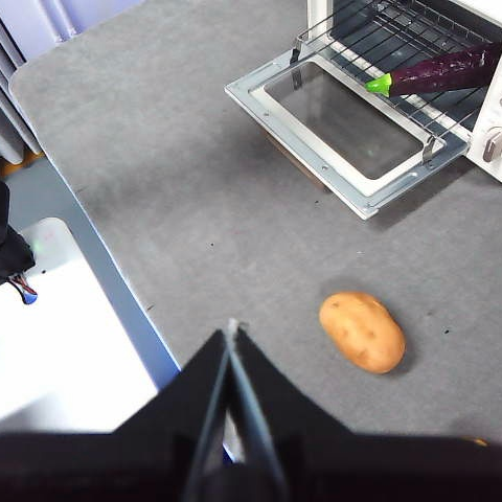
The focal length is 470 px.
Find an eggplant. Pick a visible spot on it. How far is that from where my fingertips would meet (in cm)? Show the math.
Where the fingertips would meet: at (230, 340), depth ≈ 13.4 cm
Eggplant: at (437, 71), depth ≈ 52.7 cm
Forward = object depth − fingertip depth = 52.7 − 13.4 = 39.3 cm
Right of the fingertips ≈ 23.0 cm
Down from the fingertips ≈ -22.4 cm
Distance = √(forward² + right² + down²) = √(39.3² + 23.0² + (-22.4)²) = 50.7 cm
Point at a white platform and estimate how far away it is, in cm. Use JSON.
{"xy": [15, 357], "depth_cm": 54.7}
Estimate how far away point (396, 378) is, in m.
0.479
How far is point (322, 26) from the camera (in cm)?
67.5
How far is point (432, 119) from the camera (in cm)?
58.4
